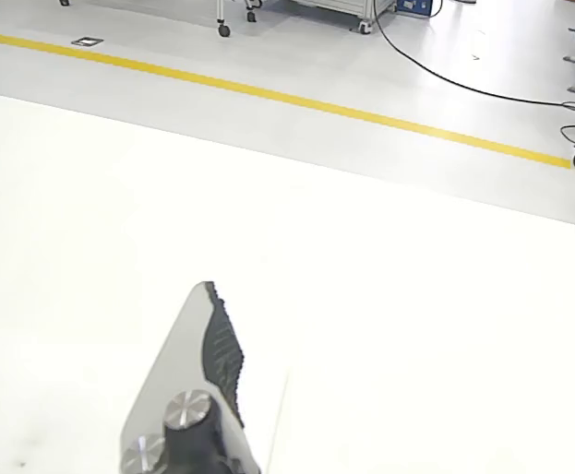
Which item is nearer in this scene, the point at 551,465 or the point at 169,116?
the point at 551,465

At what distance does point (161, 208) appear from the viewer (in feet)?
1.52

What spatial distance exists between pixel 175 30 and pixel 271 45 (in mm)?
589

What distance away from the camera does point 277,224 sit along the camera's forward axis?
17.54 inches

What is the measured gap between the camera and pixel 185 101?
7.604ft

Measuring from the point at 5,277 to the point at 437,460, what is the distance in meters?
0.36

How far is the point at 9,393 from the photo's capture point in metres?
0.33

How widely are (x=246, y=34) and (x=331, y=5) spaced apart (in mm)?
724

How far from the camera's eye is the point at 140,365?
0.34m

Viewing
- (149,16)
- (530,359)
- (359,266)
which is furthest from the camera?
(149,16)

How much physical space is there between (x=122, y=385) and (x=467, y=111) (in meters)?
2.45

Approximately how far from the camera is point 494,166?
194.1 centimetres

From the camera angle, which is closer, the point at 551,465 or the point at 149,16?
the point at 551,465

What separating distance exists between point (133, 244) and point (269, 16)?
10.715 feet

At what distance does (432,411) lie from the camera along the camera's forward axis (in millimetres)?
295

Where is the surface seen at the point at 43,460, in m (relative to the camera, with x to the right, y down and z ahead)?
(-0.144, 0.134, 0.292)

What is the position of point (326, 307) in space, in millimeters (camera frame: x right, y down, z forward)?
(32, 58, 370)

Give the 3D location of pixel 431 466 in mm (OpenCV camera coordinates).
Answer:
(91, 150, 268)

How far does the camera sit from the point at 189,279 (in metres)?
0.40

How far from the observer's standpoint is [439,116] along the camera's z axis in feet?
7.52

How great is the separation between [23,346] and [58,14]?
10.945 feet

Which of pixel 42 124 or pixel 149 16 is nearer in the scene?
pixel 42 124

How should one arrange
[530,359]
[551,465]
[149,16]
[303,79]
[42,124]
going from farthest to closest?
[149,16] → [303,79] → [42,124] → [530,359] → [551,465]
